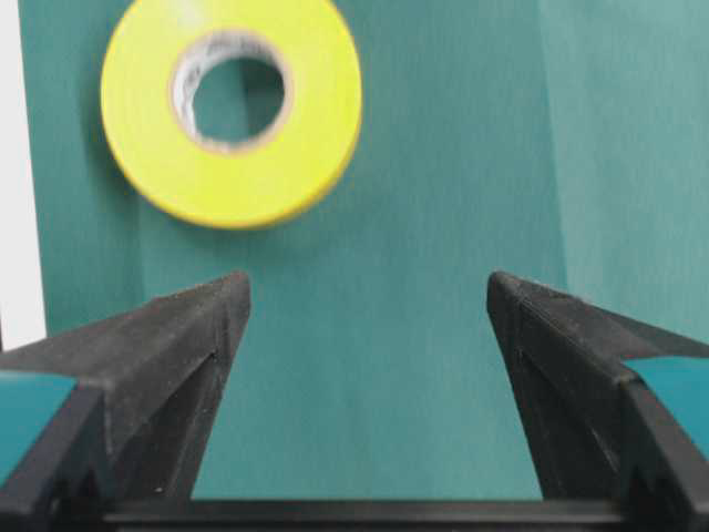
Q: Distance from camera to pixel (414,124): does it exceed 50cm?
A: no
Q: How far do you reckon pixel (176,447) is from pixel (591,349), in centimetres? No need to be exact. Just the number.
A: 8
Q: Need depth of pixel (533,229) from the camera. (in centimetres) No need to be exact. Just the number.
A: 21
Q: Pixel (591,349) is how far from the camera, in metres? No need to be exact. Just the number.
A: 0.11
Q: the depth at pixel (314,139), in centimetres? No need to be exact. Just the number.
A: 20
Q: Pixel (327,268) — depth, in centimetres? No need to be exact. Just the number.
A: 21
